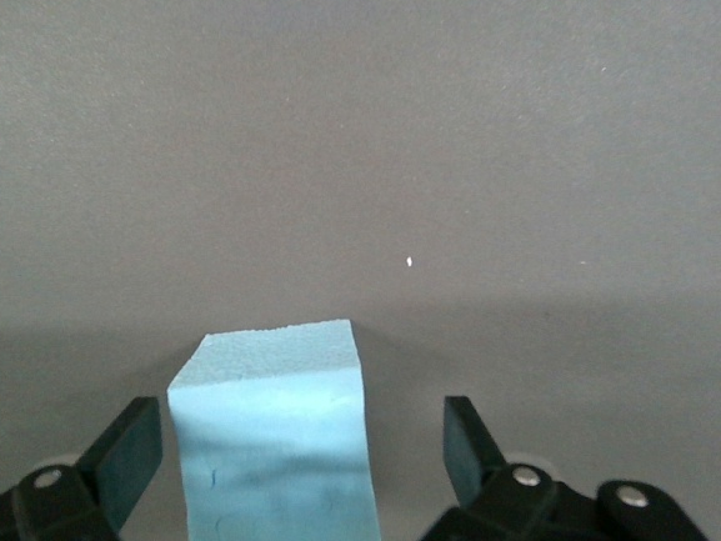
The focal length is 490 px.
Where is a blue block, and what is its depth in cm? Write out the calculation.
Position in the image: (264, 402)
Endpoints: (180, 450), (364, 429)
Size in the image = sqrt((364 - 180)^2 + (450 - 429)^2) = 185 px
Physical size: about 5.4 cm
Depth = focal length * physical size / size in the image = 490 * 5.4 / 185 = 14.3 cm
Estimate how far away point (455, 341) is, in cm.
20.9
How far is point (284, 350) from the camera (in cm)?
17.0
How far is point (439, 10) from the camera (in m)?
0.196
